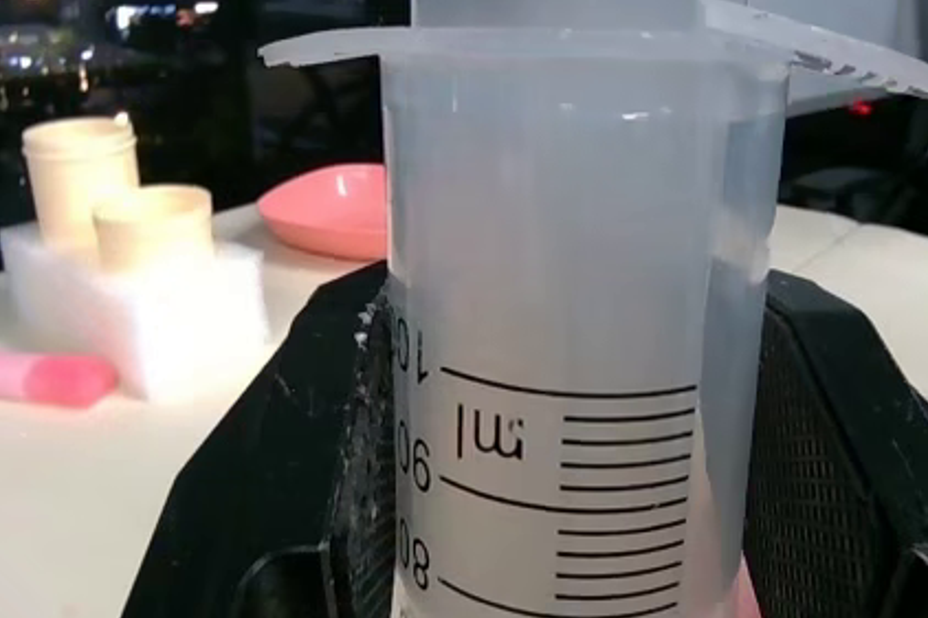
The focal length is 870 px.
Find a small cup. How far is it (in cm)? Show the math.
Position in the image: (150, 227)
Edge pixels: (97, 236), (210, 217)
Span in the image = sqrt((210 - 97)**2 + (236 - 217)**2) = 115 px
True span ~ 5.7 cm
Depth = focal length * true span / span in the image = 870 * 5.7 / 115 = 43.1 cm
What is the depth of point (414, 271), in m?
0.08
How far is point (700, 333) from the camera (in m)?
0.07
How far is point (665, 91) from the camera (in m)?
0.07
